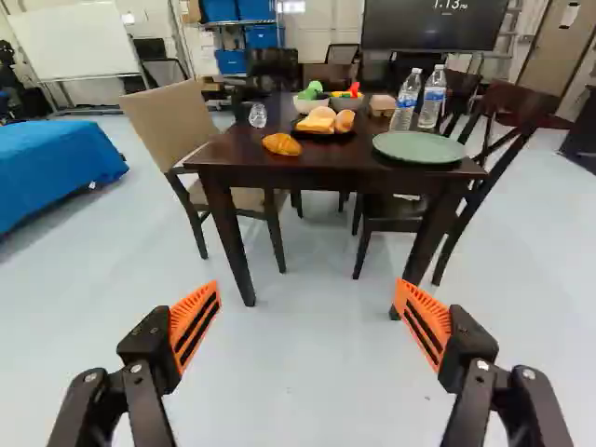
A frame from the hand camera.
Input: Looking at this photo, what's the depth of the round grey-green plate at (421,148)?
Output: Roughly 25.4 in.
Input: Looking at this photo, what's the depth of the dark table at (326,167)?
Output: Roughly 22.6 in.
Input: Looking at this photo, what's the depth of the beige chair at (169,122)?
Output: Roughly 36.6 in.
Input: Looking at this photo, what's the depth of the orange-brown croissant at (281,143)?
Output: Roughly 24.4 in.
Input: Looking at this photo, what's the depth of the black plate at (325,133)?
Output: Roughly 29.1 in.
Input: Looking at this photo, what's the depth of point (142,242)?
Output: Roughly 57.5 in.
